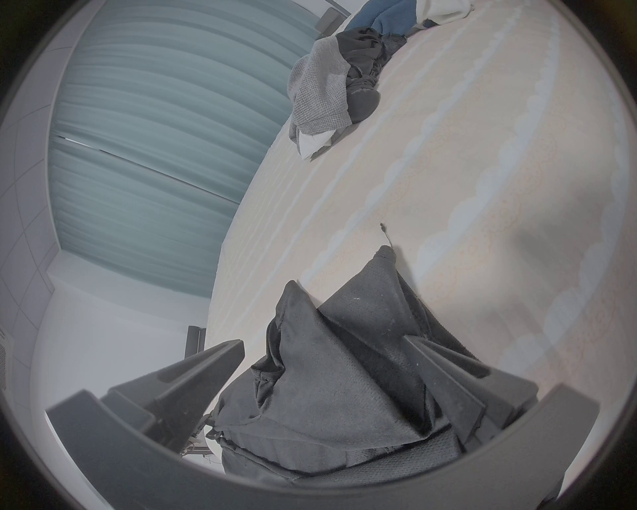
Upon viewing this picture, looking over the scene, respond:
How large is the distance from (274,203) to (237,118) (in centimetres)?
120.3

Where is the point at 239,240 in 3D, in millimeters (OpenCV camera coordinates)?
(-321, -60, 664)

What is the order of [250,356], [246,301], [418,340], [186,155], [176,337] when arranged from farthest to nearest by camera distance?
[176,337] → [186,155] → [246,301] → [250,356] → [418,340]

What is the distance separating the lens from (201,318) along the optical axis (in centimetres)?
211.3

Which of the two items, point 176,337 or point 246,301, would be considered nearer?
point 246,301

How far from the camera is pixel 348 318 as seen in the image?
0.12 metres

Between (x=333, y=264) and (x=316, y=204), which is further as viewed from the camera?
(x=316, y=204)

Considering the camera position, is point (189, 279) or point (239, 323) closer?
point (239, 323)

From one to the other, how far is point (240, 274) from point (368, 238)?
43.7 centimetres

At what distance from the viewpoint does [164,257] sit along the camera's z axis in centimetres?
161.6

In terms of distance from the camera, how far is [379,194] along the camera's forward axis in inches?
5.83

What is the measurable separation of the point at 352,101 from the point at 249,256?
0.41 m

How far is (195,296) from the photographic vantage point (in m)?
2.21

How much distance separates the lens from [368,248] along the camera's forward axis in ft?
0.46

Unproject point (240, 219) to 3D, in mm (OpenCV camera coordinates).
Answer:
(-403, -188, 842)

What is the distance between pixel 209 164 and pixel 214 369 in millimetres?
1617

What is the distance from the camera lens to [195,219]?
1.46m

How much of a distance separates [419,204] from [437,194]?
1.4 centimetres

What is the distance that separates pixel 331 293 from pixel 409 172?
0.416 feet

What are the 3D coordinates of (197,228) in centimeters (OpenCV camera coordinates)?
(-122.5, -27.6, 152.8)

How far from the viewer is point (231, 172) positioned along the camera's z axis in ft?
4.18

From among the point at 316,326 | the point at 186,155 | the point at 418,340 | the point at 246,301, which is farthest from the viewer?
the point at 186,155

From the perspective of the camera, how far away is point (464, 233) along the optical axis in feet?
0.28
